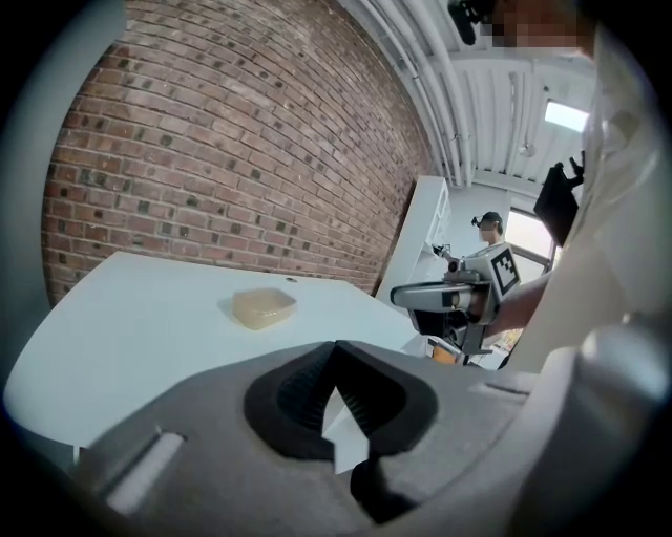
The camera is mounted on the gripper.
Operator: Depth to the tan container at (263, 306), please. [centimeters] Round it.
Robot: Depth: 36 centimeters.
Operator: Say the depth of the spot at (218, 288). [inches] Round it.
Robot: I'd estimate 17 inches.
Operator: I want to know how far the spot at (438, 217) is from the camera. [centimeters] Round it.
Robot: Approximately 137 centimeters.
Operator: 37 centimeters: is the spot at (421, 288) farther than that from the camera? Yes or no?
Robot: No.
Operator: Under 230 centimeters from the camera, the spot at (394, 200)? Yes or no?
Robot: Yes.
